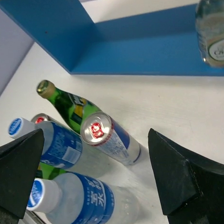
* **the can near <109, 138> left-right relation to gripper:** right
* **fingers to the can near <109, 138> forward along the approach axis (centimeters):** 5.9
